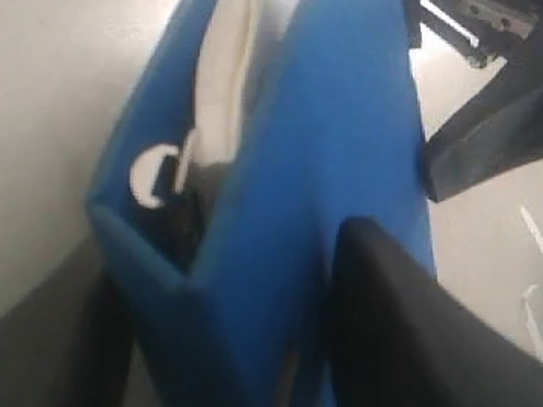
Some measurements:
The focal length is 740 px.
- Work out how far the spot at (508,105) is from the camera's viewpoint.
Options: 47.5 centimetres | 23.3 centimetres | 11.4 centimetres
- 23.3 centimetres
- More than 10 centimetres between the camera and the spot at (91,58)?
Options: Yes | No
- Yes
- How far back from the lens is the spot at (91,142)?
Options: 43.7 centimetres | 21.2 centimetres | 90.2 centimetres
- 21.2 centimetres
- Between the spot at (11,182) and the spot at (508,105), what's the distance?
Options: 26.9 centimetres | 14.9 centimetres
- 14.9 centimetres
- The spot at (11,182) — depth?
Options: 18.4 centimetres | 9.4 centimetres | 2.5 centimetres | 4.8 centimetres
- 18.4 centimetres
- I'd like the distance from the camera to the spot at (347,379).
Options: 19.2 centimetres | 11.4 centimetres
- 11.4 centimetres
